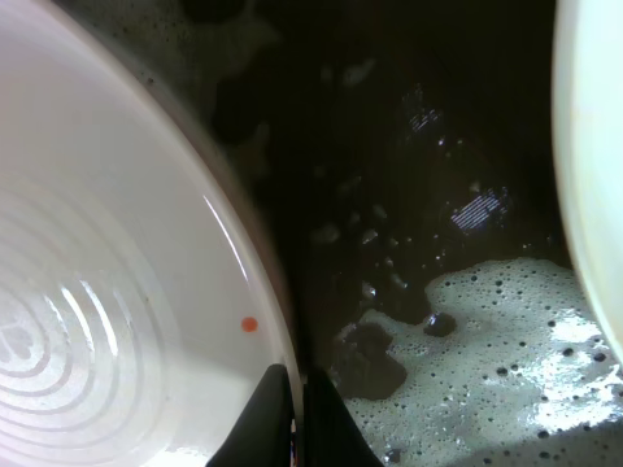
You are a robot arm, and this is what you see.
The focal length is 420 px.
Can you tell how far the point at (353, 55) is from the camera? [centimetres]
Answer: 7.4
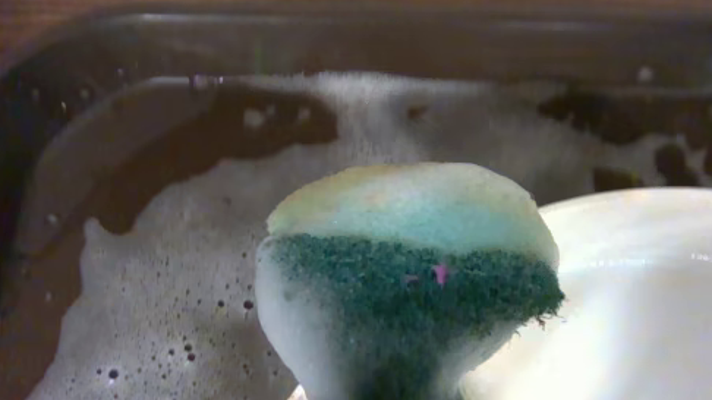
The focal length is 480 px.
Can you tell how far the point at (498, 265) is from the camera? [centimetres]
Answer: 6.9
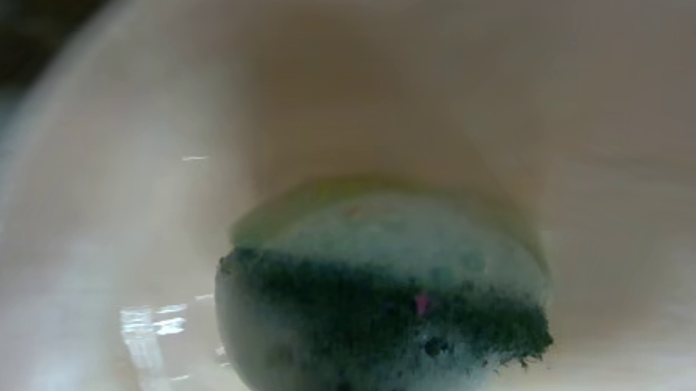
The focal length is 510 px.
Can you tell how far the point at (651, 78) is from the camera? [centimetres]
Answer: 8.0
